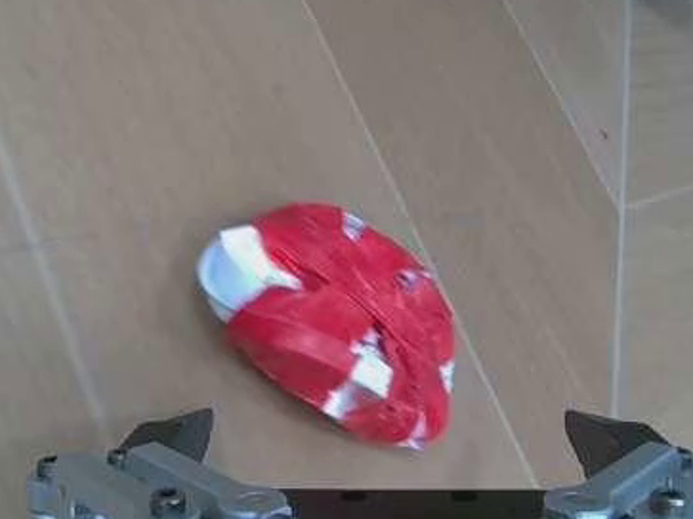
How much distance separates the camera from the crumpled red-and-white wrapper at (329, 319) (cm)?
~22.4 cm
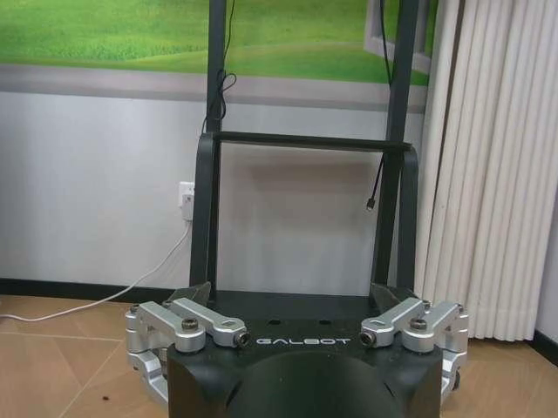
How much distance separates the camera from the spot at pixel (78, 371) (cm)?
~81.2 cm
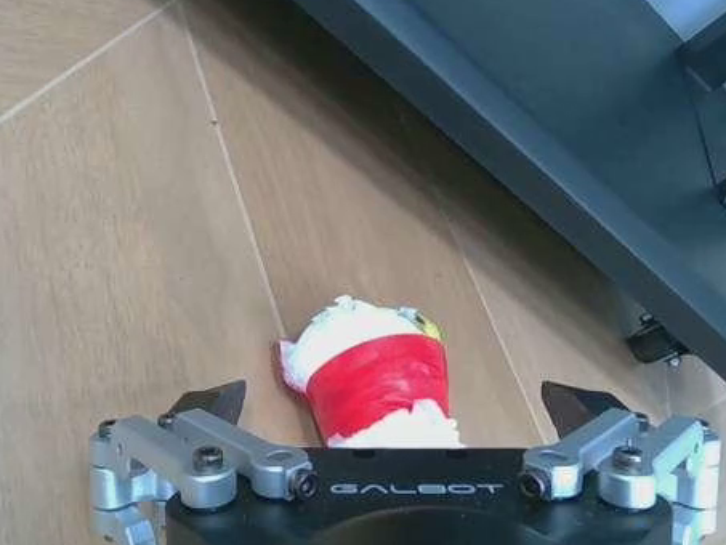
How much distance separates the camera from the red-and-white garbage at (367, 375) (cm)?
~21.7 cm
